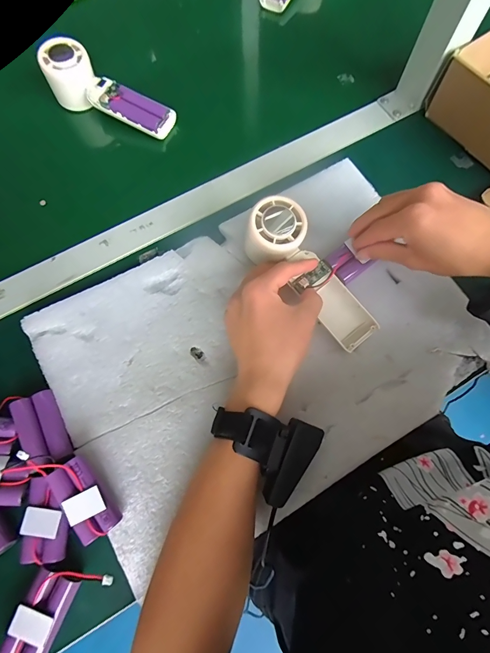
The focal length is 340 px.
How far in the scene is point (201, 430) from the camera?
0.32 m

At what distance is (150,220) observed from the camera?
15.65 inches

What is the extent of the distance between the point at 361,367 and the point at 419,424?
7.1cm

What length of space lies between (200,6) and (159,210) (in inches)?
18.37

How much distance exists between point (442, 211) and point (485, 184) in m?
0.21

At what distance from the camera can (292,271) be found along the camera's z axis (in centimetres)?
31.2

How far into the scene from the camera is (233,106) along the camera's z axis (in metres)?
0.75

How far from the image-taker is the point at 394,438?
12.22 inches

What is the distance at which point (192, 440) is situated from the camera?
316 millimetres

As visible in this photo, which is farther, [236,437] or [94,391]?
[94,391]

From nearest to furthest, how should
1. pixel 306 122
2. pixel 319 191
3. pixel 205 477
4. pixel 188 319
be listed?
pixel 205 477, pixel 188 319, pixel 319 191, pixel 306 122

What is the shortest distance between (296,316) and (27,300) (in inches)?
11.06

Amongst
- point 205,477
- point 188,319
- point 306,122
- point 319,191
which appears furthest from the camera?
point 306,122

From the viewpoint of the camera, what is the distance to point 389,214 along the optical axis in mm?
291

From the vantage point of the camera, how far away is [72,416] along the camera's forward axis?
323 mm

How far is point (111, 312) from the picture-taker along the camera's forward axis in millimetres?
351

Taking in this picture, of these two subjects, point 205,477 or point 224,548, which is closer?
point 224,548

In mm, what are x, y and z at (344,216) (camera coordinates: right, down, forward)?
(112, -125, 390)

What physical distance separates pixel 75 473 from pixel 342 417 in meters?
0.24

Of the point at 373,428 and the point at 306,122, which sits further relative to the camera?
the point at 306,122

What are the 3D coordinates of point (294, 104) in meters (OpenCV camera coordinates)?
(0.117, -0.524, 0.812)

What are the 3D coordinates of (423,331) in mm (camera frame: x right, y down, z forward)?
(179, 5, 346)

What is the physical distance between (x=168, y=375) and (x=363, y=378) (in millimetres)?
187
